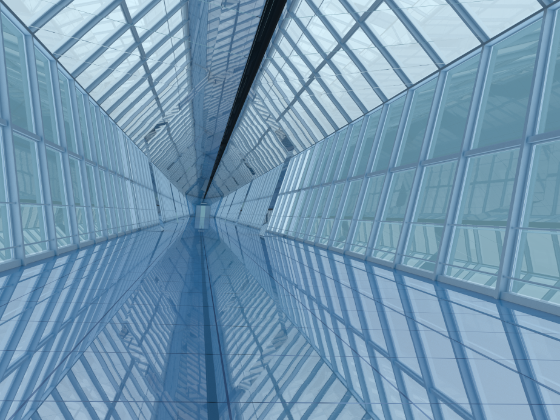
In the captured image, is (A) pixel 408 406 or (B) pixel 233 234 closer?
(A) pixel 408 406

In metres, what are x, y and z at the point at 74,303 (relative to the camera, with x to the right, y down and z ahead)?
(-2.07, 0.89, 5.69)

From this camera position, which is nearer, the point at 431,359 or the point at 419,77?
the point at 431,359

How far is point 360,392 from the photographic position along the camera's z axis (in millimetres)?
3410

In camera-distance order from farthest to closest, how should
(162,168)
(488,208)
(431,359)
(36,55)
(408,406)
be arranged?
(162,168) → (488,208) → (36,55) → (431,359) → (408,406)

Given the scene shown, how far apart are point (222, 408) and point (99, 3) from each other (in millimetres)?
6699

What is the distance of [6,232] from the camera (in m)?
24.0

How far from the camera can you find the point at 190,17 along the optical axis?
7.31m

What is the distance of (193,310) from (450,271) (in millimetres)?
29857

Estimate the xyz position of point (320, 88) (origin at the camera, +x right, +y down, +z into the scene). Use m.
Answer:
(0.99, -2.83, 12.11)

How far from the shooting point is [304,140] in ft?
78.3

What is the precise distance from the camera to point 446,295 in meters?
7.87

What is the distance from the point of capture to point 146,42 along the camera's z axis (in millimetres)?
9185

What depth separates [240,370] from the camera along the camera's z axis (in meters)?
3.71

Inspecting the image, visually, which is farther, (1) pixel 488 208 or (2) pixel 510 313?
(1) pixel 488 208

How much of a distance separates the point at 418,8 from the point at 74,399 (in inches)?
252

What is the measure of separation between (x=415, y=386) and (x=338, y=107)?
41.3 ft

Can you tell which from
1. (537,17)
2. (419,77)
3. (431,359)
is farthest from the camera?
(419,77)

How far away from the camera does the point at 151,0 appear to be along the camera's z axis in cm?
701

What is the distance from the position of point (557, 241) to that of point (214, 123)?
3250cm

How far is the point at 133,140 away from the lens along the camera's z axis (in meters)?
25.0

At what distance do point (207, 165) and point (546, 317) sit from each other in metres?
26.5

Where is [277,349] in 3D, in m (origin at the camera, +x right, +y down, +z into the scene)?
(-0.02, 0.97, 4.30)
